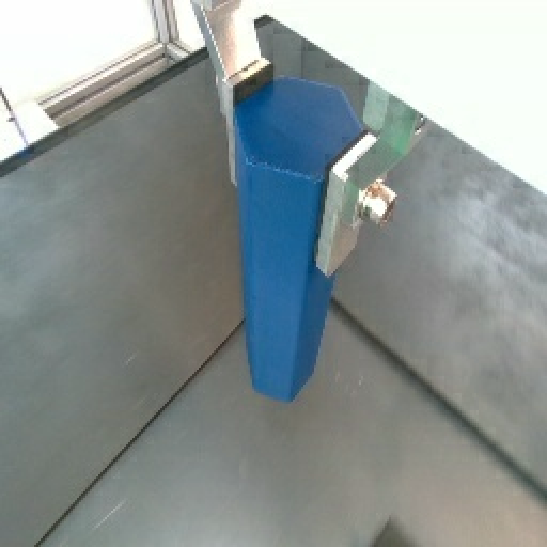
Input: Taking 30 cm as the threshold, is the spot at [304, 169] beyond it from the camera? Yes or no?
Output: No
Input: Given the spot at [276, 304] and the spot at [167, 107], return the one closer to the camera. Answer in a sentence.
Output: In the comparison between the spot at [276, 304] and the spot at [167, 107], the closer to the camera is the spot at [276, 304].
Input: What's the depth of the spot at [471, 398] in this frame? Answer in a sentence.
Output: In camera coordinates, the spot at [471, 398] has a depth of 32.4 cm.
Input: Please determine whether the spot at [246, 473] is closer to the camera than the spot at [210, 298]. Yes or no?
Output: Yes
